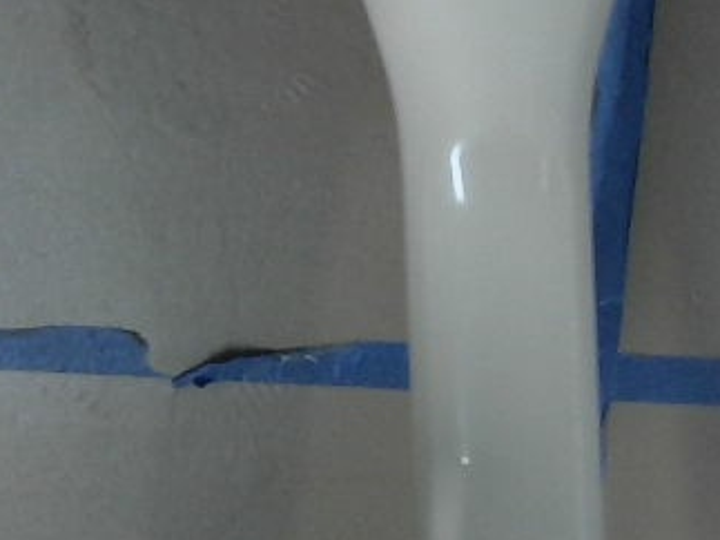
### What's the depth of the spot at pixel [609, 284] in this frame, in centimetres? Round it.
19 centimetres

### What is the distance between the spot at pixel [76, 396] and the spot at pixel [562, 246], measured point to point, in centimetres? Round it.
12 centimetres

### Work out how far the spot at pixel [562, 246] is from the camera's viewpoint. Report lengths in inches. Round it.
5 inches

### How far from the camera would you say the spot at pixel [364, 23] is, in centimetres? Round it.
17 centimetres

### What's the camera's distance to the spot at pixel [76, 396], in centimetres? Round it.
20 centimetres

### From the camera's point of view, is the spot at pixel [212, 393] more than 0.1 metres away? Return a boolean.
True

